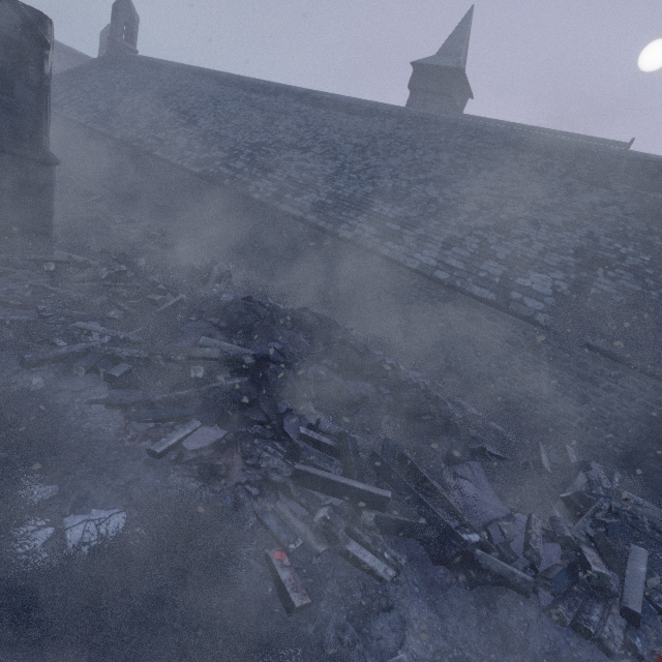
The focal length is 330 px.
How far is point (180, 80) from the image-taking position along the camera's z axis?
919 inches

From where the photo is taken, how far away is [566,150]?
12883 millimetres

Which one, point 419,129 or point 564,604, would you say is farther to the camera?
point 419,129

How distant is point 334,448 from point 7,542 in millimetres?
3731

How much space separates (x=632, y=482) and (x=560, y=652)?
5.48 metres

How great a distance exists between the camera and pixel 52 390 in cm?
495

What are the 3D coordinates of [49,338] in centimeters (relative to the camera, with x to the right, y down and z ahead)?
(-492, 14, 577)

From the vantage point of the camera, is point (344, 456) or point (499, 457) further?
point (499, 457)

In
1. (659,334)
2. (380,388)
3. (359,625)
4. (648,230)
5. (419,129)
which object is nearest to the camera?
(359,625)

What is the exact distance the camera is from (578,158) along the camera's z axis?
492 inches

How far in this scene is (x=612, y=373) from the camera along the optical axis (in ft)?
27.2

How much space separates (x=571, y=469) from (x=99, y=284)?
37.3ft

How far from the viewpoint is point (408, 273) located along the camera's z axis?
10.9 m

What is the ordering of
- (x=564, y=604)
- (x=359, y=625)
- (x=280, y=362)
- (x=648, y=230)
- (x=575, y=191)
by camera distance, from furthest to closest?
(x=575, y=191) → (x=648, y=230) → (x=280, y=362) → (x=564, y=604) → (x=359, y=625)

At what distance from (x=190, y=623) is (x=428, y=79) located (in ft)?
108

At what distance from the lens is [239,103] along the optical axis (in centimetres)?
1994

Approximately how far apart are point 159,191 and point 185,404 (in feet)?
54.2

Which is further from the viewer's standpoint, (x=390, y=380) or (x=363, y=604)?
(x=390, y=380)

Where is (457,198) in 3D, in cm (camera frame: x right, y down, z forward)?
(463, -485, 1209)

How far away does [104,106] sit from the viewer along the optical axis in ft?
72.8

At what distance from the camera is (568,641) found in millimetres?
4125

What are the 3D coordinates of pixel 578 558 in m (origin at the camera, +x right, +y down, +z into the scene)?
(3.79, 3.48, 5.07)

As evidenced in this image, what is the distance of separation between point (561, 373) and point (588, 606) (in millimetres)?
5721
